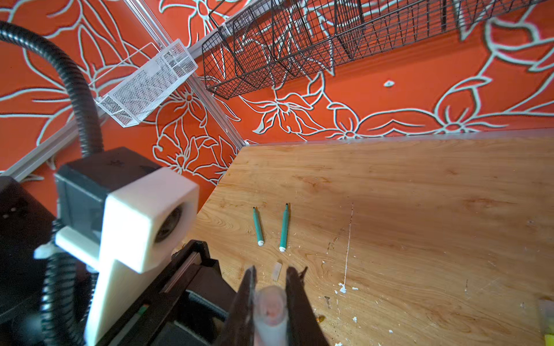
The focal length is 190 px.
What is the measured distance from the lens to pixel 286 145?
0.753 meters

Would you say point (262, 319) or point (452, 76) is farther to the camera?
point (452, 76)

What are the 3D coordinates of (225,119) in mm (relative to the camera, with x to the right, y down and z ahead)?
(-198, -196, 845)

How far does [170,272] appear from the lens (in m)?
0.131

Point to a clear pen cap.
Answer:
(270,312)

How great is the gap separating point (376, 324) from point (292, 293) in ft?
1.098

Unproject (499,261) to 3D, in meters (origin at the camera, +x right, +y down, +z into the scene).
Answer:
(0.332, 0.128, 0.281)

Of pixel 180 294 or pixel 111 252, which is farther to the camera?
pixel 180 294

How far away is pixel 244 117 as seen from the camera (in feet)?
2.593

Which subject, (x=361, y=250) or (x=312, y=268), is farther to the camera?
(x=312, y=268)

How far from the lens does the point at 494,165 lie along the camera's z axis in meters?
0.358

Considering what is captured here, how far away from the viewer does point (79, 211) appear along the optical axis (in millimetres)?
78

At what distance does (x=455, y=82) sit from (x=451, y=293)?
0.363 m

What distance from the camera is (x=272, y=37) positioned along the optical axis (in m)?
0.475

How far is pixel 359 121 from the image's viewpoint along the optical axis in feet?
1.821

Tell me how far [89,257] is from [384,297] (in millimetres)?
391

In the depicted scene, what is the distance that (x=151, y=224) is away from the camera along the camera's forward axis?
70mm

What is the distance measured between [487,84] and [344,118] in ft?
0.925
